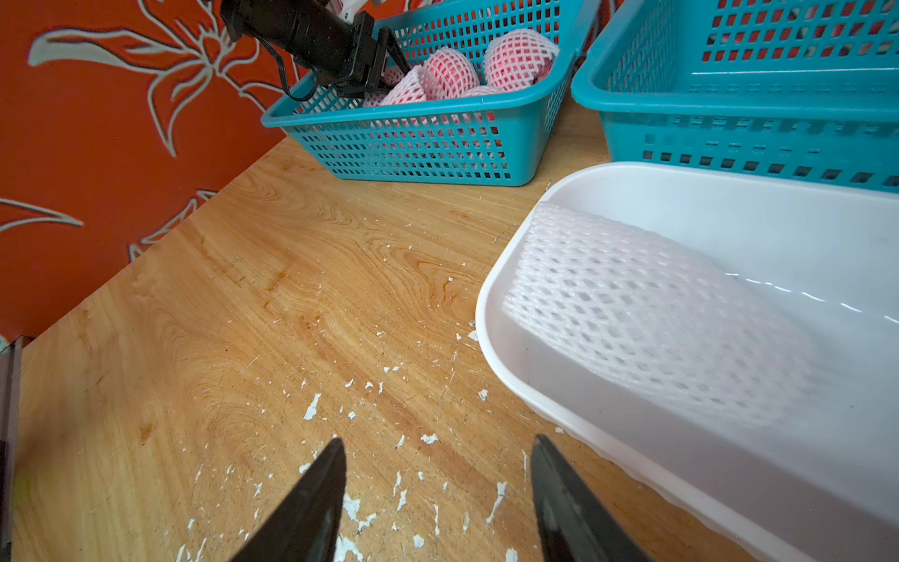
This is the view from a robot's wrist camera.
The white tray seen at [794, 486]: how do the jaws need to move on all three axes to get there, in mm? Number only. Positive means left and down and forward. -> -164, +60, +28
